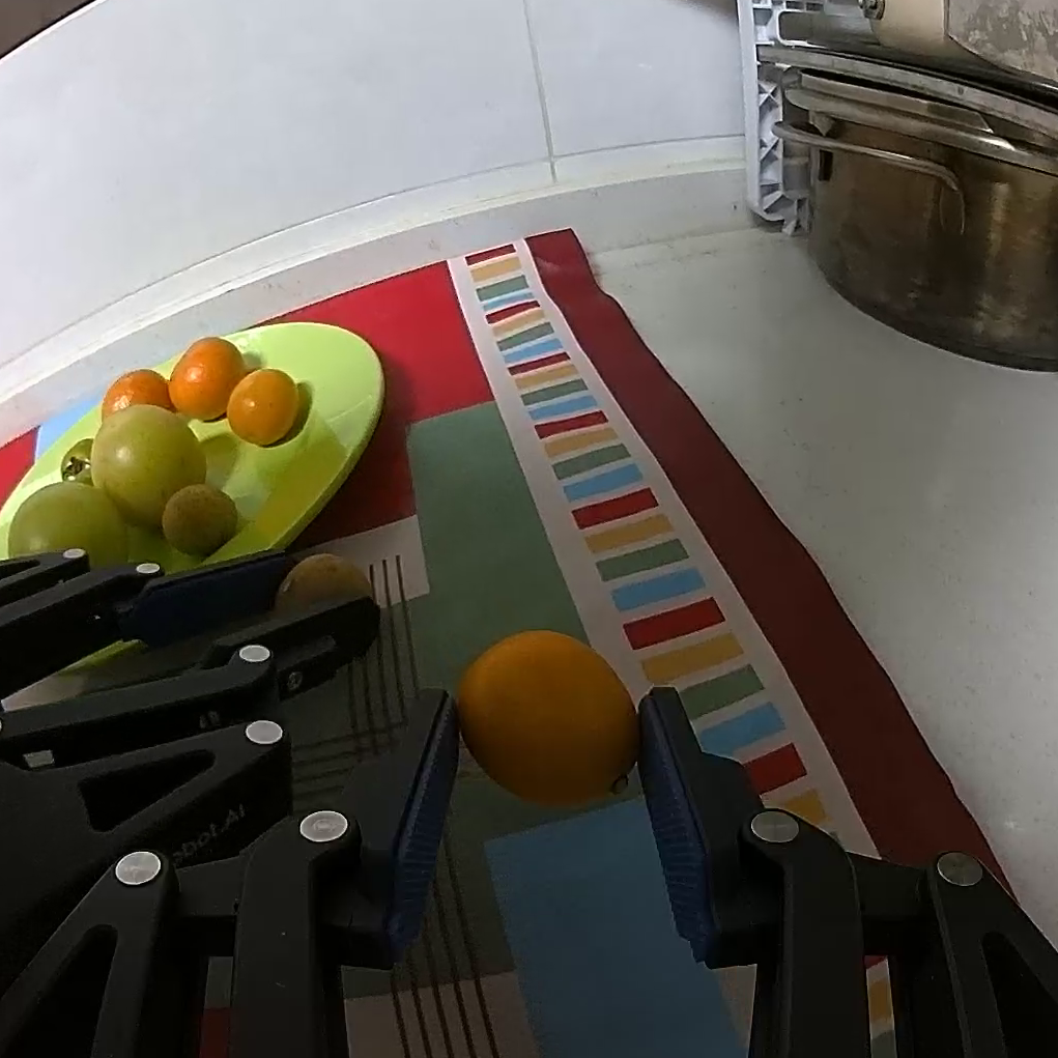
The distance separating the tabletop @ (1005, 547) and the orange @ (546, 715) is roughly 16.3 cm.
In this photo, of the orange @ (546, 715) and the tabletop @ (1005, 547), the one closer to the camera is the orange.
The orange @ (546, 715) is roughly 3.1 cm across.
